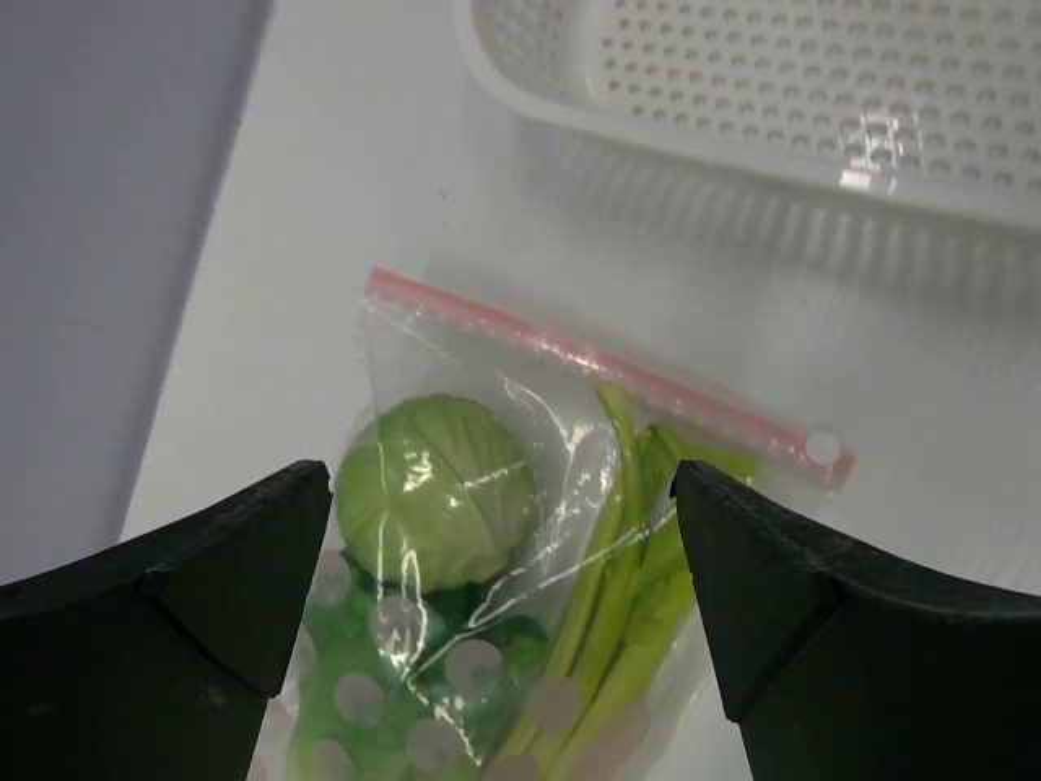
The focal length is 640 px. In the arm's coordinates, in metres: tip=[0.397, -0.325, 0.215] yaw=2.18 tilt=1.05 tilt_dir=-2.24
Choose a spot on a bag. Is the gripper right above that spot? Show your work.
Bag: pixel (500, 630)
Where the gripper would land: (688, 459)
Gap right in the image ≈ -0.081 m
Gap up in the image ≈ -0.079 m
Image right, in the arm's axes = (cos(yaw), sin(yaw)) = (cos(2.18), sin(2.18)) = (-0.572, 0.820)
Image up, in the arm's axes = (-sin(yaw), cos(yaw)) = (-0.820, -0.572)
Move = gap right * image right + gap up * image up = -0.081 * (-0.572, 0.820) + (-0.079) * (-0.820, -0.572) = (0.111, -0.021) m
Target = tip + move = (0.397, -0.325) + (0.111, -0.021) = (0.508, -0.346) m
Length of the move = sqrt(0.111^2 + (-0.021)^2) = 0.113 m
Lined up (within 0.02 m)? 0.113 >= 0.02, so no
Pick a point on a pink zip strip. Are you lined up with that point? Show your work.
Pink zip strip: pixel (724, 418)
Where the gripper would land: (688, 459)
Gap right in the image ≈ 0.019 m
Gap up in the image ≈ 0.020 m
Image right, in the arm's axes = (cos(yaw), sin(yaw)) = (cos(2.18), sin(2.18)) = (-0.572, 0.820)
Image up, in the arm's axes = (-sin(yaw), cos(yaw)) = (-0.820, -0.572)
Move = gap right * image right + gap up * image up = 0.019 * (-0.572, 0.820) + 0.020 * (-0.820, -0.572) = (-0.027, 0.004) m
Target = tip + move = (0.397, -0.325) + (-0.027, 0.004) = (0.370, -0.321) m
Length of the move = sqrt((-0.027)^2 + 0.004^2) = 0.027 m
Lined up (within 0.02 m)? 0.027 >= 0.02, so no
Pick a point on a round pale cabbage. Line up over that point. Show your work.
Round pale cabbage: pixel (435, 487)
Where the gripper would land: (688, 459)
Gap right in the image ≈ -0.098 m
Gap up in the image ≈ -0.011 m
Image right, in the arm's axes = (cos(yaw), sin(yaw)) = (cos(2.18), sin(2.18)) = (-0.572, 0.820)
Image up, in the arm's axes = (-sin(yaw), cos(yaw)) = (-0.820, -0.572)
Move = gap right * image right + gap up * image up = -0.098 * (-0.572, 0.820) + (-0.011) * (-0.820, -0.572) = (0.065, -0.074) m
Target = tip + move = (0.397, -0.325) + (0.065, -0.074) = (0.462, -0.399) m
Length of the move = sqrt(0.065^2 + (-0.074)^2) = 0.098 m
Already lined up (within 0.02 m)? 0.098 >= 0.02, so no
